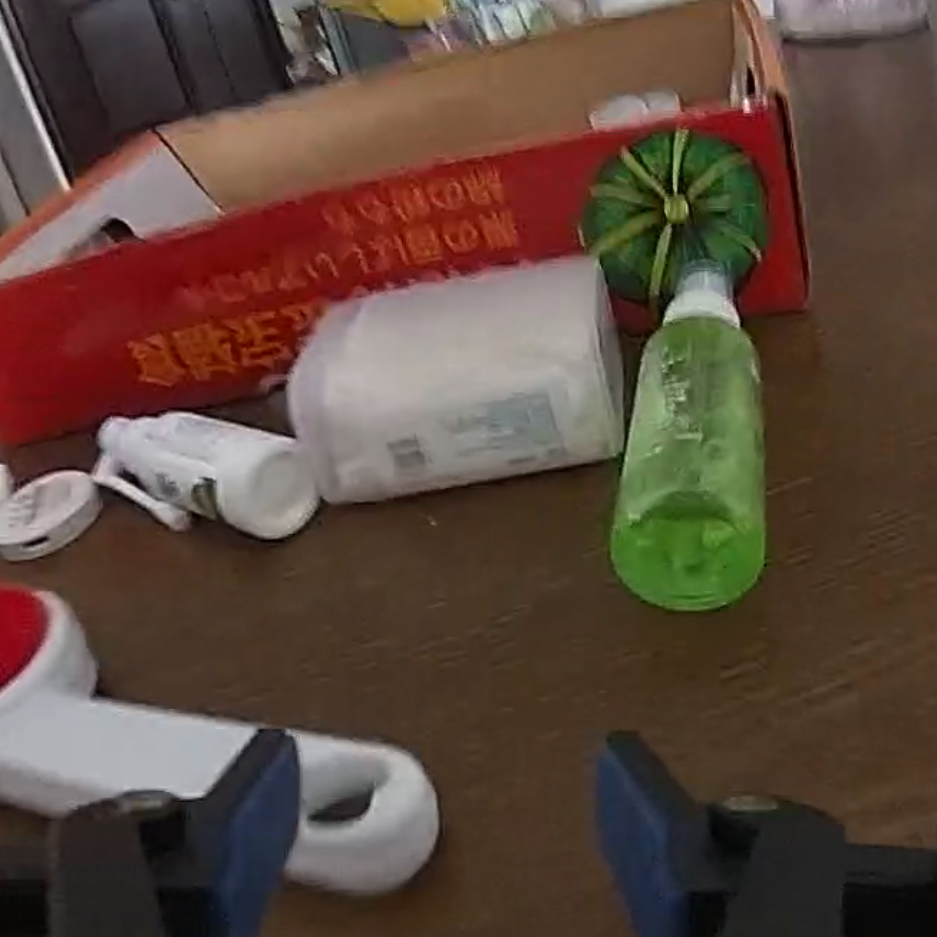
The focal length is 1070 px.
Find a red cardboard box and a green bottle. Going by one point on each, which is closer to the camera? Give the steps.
Red cardboard box: at (177, 279), depth ≈ 34.7 cm
Green bottle: at (688, 525), depth ≈ 21.3 cm
Depths: 21.3 < 34.7
Closer to the camera: green bottle
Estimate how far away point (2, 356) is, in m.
0.376
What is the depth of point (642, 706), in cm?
20.8
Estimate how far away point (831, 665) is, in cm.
20.1
